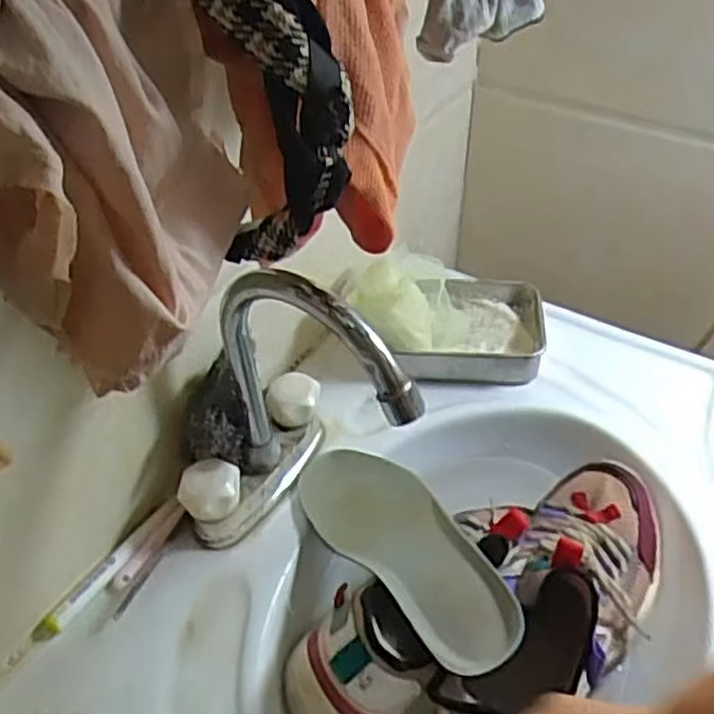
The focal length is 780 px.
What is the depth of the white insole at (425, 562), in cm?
53.3
